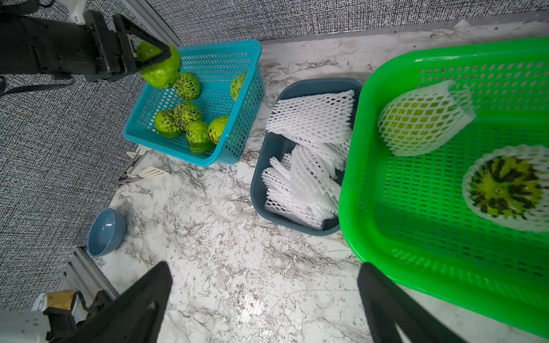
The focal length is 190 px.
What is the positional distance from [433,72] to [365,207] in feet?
0.61

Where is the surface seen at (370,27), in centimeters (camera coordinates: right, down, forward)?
(21.8, -27.3, 40.4)

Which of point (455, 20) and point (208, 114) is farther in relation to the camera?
point (208, 114)

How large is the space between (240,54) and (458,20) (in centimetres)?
40.1

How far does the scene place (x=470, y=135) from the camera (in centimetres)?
27.8

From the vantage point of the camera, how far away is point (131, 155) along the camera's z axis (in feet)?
1.96

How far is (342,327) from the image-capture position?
279 millimetres

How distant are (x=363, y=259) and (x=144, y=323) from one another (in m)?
0.21

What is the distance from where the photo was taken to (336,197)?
10.32 inches

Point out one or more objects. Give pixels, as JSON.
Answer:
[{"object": "green basket", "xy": [386, 252]}]

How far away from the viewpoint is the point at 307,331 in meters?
0.29

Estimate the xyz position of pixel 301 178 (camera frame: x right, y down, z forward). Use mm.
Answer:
(49, 16, 277)

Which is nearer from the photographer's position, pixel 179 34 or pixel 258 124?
pixel 258 124

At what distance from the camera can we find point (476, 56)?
218 millimetres

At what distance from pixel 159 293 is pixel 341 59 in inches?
19.14

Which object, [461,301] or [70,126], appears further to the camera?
[70,126]

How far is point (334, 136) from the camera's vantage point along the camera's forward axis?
28.4 centimetres

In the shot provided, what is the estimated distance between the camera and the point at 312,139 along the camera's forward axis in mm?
307
